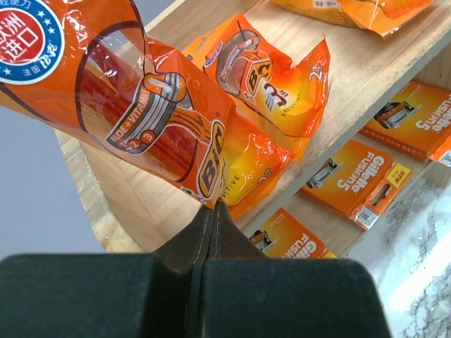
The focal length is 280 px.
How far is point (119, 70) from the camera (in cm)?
8.2
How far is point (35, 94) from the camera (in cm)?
7.6
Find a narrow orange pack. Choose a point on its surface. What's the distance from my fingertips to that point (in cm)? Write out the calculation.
Where the fingertips would meet: pixel (215, 207), depth ≈ 14.9 cm
Narrow orange pack: pixel (83, 70), depth ≈ 7.6 cm
Ahead = object depth − fingertip depth = 7.6 − 14.9 = -7.3 cm
Right of the fingertips ≈ -3.4 cm
Down from the fingertips ≈ -4.7 cm
Straight-line distance = √(ahead² + right² + down²) = √((-7.3)² + (-3.4)² + (-4.7)²) = 9.3 cm
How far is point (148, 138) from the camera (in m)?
0.094
